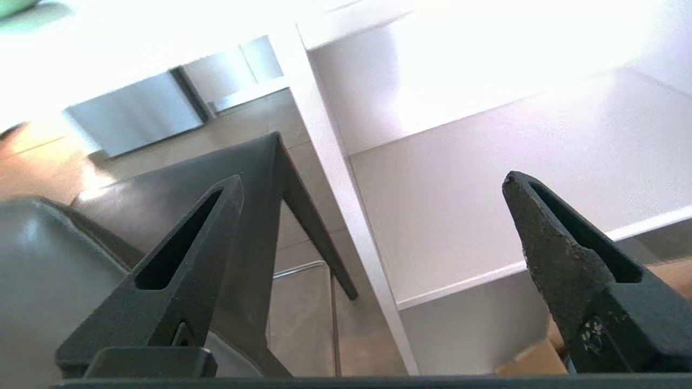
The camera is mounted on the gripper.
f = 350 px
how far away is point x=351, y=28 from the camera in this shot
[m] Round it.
0.20 meters
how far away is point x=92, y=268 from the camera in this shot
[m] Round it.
0.21 meters
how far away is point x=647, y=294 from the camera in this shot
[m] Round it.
0.07 meters
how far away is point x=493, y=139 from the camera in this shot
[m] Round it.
0.58 meters
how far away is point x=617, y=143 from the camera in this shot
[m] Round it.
0.51 meters
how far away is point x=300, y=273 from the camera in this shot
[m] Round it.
1.05 meters
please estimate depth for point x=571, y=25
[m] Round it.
0.56 meters
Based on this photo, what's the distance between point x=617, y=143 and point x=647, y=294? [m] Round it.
0.56 meters
